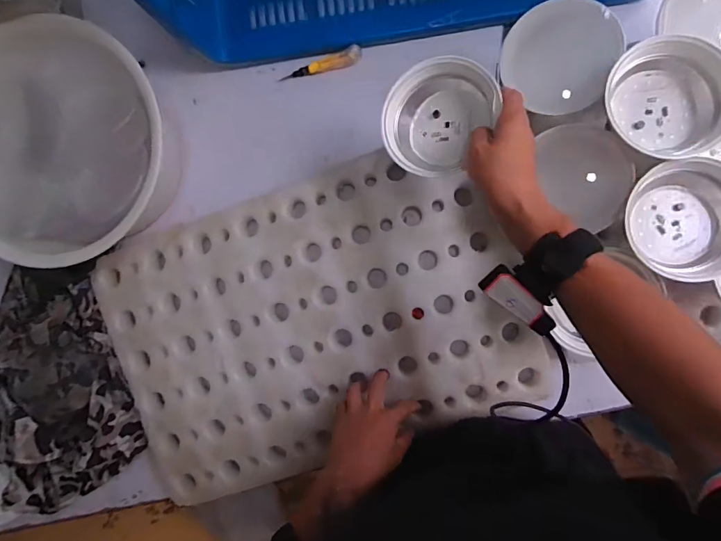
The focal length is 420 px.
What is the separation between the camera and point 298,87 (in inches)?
22.67

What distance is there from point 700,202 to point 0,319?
0.864 m

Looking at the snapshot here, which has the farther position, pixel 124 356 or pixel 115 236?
pixel 124 356

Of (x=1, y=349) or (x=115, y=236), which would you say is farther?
(x=1, y=349)

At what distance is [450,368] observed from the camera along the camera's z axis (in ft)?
1.777

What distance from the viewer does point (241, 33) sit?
55.7 cm

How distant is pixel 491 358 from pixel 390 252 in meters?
0.185

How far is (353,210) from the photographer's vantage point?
0.552 metres

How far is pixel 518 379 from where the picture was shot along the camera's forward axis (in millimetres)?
531

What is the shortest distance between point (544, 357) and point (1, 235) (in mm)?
671

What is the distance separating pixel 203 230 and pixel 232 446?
29.8 centimetres

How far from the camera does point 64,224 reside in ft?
1.689

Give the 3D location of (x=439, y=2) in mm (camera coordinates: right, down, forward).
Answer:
(100, -339, 535)

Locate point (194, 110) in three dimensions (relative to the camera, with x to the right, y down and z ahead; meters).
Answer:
(-0.233, -0.224, 0.594)

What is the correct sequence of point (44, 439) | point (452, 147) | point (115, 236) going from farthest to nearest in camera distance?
point (44, 439) > point (115, 236) > point (452, 147)

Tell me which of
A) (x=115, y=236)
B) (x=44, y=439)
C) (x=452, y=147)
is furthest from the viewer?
(x=44, y=439)

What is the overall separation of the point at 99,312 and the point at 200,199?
0.209 metres

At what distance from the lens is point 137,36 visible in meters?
0.630

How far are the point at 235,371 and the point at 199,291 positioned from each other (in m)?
0.120

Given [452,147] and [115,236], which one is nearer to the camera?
[452,147]

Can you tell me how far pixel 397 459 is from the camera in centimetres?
46.6

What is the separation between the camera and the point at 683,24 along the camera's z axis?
0.480 metres

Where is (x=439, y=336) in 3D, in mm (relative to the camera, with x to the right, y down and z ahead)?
(101, 85, 545)
